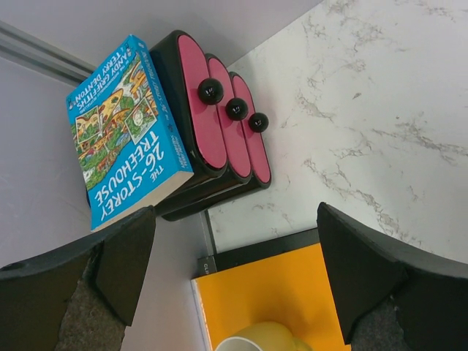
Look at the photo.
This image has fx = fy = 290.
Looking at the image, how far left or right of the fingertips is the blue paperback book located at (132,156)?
10.9 centimetres left

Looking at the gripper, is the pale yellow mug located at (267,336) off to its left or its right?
right

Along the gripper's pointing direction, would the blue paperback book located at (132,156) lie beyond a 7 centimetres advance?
yes

